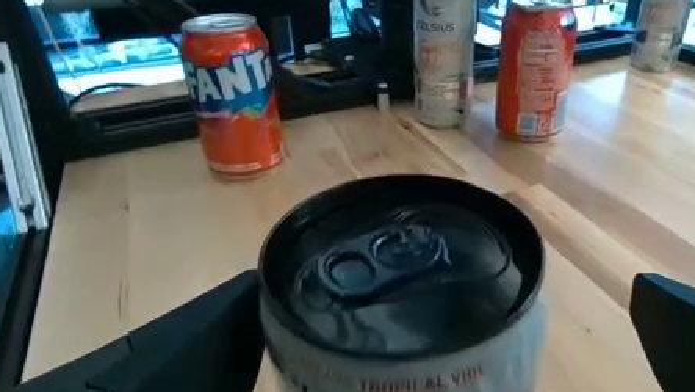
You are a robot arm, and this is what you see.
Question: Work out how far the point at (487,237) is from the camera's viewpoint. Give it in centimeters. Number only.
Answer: 9.8

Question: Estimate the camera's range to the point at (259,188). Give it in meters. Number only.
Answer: 0.433

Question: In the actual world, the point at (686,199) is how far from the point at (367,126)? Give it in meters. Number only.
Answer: 0.300

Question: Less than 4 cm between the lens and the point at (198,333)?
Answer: Nope.

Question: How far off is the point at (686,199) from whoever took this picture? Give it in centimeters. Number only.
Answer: 36.6

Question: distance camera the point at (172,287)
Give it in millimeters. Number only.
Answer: 337

